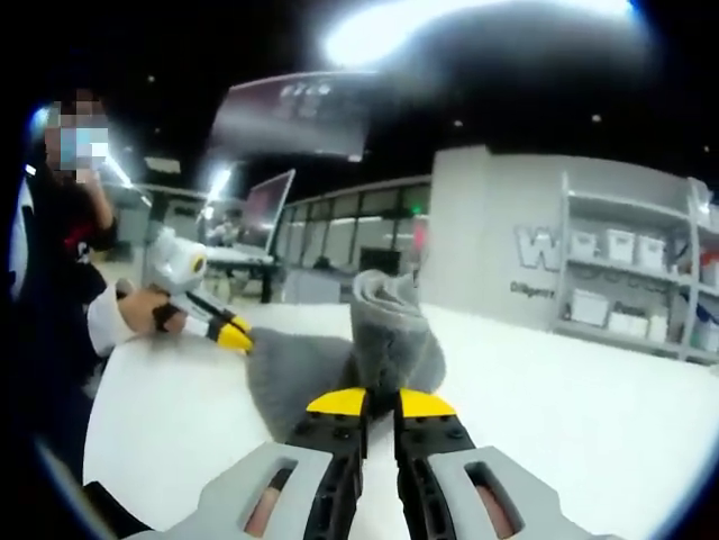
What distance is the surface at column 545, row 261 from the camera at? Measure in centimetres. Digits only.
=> 209
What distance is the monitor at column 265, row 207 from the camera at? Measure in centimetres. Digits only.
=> 62
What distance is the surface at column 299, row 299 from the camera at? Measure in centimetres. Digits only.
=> 259
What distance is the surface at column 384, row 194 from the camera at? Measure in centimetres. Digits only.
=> 418
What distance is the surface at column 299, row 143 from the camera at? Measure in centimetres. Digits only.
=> 58
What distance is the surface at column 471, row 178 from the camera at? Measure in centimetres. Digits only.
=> 253
